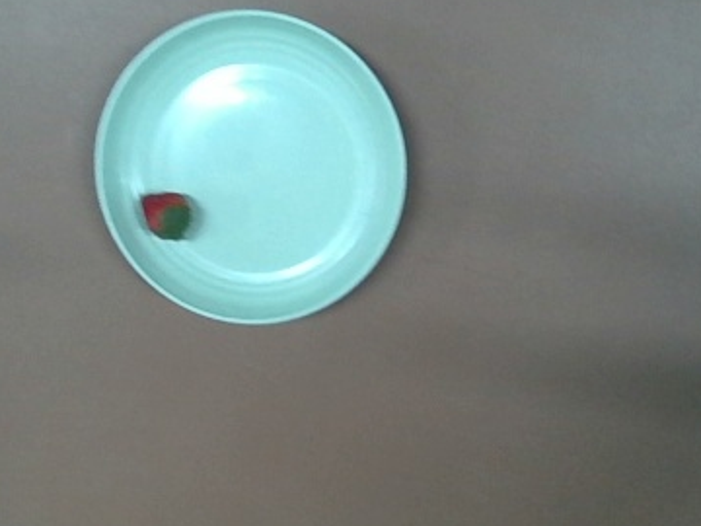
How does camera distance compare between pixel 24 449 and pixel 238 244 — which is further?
pixel 24 449

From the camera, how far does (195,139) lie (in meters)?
0.497

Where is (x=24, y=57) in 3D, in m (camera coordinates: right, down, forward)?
(-0.216, -0.136, 0.490)

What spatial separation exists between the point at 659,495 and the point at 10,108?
53.2 cm

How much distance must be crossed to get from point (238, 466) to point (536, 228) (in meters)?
0.273

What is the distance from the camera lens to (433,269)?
52.0 centimetres

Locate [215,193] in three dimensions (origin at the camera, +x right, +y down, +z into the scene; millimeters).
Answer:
(-91, -46, 505)

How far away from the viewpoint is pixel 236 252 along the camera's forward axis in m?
0.512

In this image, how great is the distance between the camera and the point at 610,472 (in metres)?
0.551

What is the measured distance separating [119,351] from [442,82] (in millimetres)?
291

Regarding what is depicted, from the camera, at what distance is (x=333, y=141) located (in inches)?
19.52

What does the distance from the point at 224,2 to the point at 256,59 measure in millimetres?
41

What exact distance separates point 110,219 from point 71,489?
0.731ft

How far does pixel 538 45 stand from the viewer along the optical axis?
1.605ft

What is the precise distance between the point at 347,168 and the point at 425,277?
0.092m

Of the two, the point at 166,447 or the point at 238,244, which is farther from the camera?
the point at 166,447

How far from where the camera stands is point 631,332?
53.0 centimetres

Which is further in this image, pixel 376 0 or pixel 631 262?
pixel 631 262

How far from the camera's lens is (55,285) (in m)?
0.523

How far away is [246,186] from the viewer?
50.4 cm

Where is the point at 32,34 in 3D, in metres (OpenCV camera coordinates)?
(-0.210, -0.151, 0.487)
